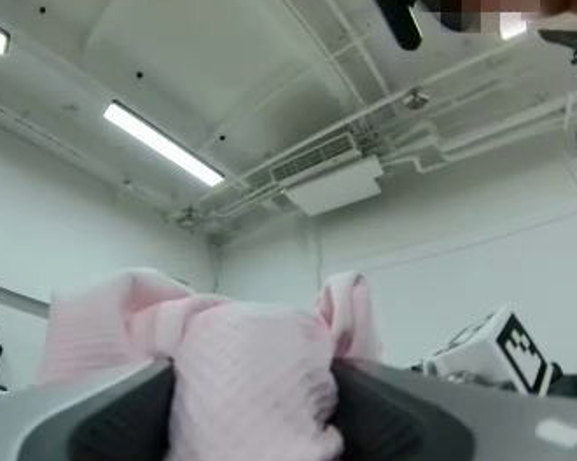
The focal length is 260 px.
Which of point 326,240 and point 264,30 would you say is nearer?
point 264,30

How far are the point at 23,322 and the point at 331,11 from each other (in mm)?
3897

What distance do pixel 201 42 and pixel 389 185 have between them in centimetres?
230.2

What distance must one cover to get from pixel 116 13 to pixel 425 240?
3.284 metres

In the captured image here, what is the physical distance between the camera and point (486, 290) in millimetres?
1909

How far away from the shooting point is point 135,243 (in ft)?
9.714

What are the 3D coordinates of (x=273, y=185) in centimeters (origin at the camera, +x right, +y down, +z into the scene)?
(-16.4, -51.3, 299.8)

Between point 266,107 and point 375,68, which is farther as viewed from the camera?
point 266,107

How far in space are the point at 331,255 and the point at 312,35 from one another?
6.891 ft

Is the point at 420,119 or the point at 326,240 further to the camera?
the point at 326,240

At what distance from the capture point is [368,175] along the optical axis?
2.403 metres

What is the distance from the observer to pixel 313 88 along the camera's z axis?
88.58 inches

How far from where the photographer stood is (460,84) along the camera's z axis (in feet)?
6.629

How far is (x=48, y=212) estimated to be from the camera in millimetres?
2141

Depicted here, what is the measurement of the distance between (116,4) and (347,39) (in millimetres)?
1822

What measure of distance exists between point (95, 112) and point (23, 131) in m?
0.941

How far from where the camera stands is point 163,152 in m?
2.052

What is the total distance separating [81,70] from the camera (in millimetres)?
1576

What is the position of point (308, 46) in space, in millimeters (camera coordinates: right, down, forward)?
(192, -1424, 1812)

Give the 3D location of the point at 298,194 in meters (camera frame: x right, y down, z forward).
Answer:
(0.102, -0.366, 2.685)

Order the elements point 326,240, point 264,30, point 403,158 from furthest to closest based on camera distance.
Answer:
1. point 326,240
2. point 403,158
3. point 264,30

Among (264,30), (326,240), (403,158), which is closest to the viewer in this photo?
(264,30)

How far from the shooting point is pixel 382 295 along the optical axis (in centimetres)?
240.1
